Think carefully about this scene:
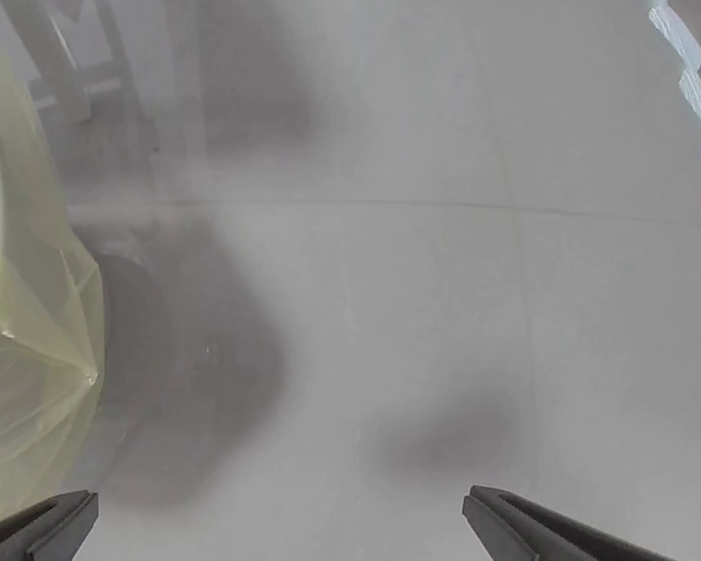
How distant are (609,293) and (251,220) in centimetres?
48.1

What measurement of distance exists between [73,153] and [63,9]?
0.21 meters

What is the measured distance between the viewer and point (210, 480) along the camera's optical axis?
328 millimetres

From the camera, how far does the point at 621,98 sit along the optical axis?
0.62 metres

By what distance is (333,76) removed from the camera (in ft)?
1.44

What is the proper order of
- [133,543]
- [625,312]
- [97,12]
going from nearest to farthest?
[133,543]
[97,12]
[625,312]

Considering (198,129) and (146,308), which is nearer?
(146,308)

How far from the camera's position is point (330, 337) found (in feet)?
1.27

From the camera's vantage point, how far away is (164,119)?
1.215 ft

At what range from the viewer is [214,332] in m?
0.35

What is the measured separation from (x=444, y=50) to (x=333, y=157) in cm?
24.2

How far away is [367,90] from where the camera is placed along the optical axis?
17.63 inches

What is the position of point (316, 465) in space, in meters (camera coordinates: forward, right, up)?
(0.361, -0.029, -0.177)

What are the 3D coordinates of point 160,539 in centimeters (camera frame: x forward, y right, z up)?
(30.3, -17.0, -24.5)

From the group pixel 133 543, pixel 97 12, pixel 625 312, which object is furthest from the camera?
pixel 625 312

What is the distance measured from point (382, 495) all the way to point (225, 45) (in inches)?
20.38

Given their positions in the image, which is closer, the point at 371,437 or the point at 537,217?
the point at 371,437

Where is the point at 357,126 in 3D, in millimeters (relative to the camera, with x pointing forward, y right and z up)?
(435, 10, 171)

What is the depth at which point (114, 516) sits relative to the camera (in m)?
0.29

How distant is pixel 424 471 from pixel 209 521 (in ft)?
0.73

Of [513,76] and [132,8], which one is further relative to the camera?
[513,76]

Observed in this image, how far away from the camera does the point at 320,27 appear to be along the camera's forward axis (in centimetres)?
44.7

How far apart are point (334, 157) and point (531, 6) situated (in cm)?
49.8
